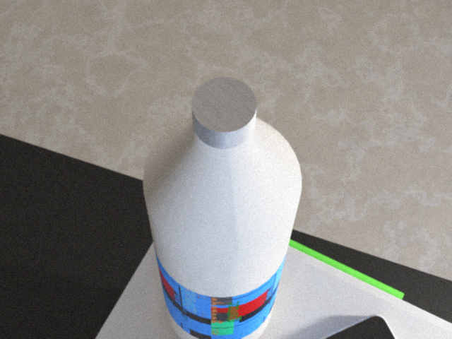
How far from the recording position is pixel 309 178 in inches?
71.22

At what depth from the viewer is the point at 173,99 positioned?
1.90m

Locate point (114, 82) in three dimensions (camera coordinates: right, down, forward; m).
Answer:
(-0.286, -0.223, 1.924)

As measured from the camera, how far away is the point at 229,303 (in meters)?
0.48

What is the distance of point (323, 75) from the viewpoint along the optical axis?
6.378 ft

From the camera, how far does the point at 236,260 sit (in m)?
0.41

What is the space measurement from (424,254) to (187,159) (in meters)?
1.45

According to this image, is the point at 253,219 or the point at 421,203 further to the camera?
the point at 421,203

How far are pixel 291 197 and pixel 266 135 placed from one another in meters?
0.04

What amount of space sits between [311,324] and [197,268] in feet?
0.73

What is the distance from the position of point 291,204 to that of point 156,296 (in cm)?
25.5

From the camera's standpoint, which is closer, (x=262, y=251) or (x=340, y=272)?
(x=262, y=251)

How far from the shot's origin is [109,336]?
1.991ft

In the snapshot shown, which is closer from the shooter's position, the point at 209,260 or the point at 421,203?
the point at 209,260

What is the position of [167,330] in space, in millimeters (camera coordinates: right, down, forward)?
(-48, 131, 611)

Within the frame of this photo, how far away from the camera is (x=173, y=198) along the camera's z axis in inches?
15.22

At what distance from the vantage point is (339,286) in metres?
0.63
